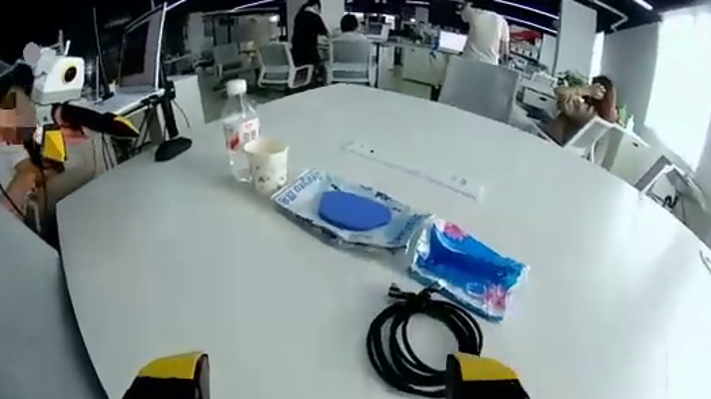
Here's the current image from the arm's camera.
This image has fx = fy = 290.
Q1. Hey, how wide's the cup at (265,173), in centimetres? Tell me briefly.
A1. From the image, the width of the cup at (265,173) is estimated at 5.8 centimetres.

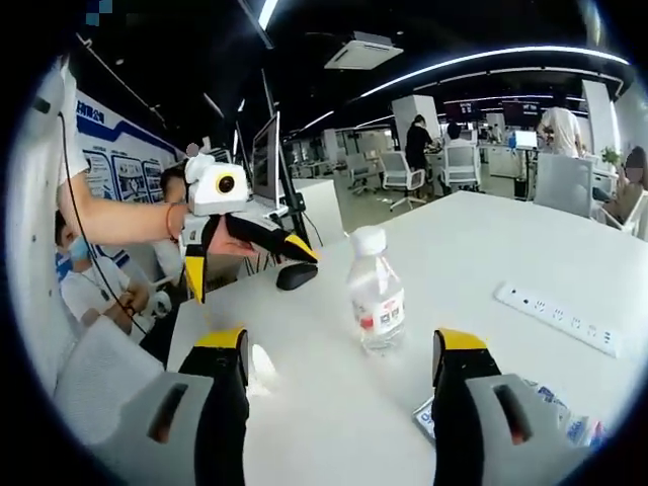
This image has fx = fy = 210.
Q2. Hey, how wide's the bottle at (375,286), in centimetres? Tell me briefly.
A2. From the image, the width of the bottle at (375,286) is estimated at 5.2 centimetres.

